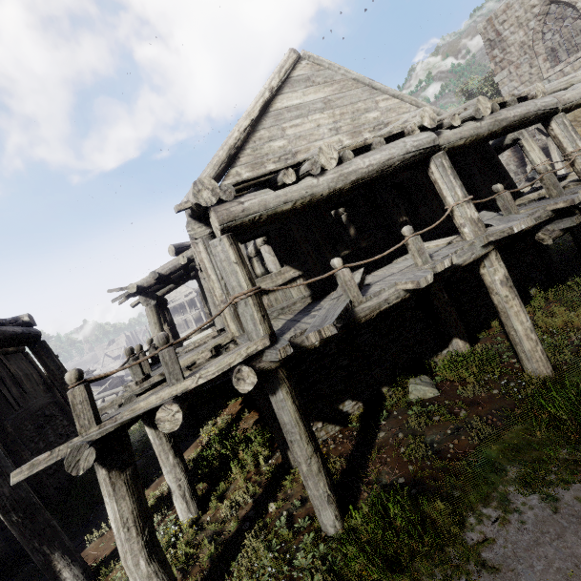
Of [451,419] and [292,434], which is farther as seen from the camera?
[451,419]

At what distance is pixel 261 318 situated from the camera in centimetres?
450

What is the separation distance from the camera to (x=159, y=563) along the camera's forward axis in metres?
3.82

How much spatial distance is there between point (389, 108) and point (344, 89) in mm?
1435

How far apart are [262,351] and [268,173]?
2985mm

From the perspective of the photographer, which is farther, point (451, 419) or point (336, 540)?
point (451, 419)

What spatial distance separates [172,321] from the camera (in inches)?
590

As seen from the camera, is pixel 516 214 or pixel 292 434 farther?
pixel 516 214

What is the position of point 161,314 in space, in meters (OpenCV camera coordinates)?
(-5.33, 0.96, 12.72)

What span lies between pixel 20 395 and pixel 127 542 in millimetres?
10507

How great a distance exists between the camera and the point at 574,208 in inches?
264

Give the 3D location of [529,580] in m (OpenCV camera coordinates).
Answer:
(2.20, 2.66, 2.83)

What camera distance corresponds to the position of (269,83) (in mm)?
7660

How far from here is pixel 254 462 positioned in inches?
271

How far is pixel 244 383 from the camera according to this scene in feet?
13.0

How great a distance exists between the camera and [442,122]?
21.6 ft

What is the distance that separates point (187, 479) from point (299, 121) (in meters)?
8.61

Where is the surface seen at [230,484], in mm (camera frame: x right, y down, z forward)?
(-1292, 4165, 6651)

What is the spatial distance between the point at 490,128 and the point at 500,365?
5.13 meters

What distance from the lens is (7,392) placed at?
10.2 m

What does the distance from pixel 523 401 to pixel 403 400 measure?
2264mm

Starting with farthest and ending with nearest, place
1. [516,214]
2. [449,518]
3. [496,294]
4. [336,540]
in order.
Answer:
[516,214] > [496,294] > [336,540] > [449,518]

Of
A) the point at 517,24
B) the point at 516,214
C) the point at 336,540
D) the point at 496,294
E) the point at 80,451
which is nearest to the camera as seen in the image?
the point at 80,451
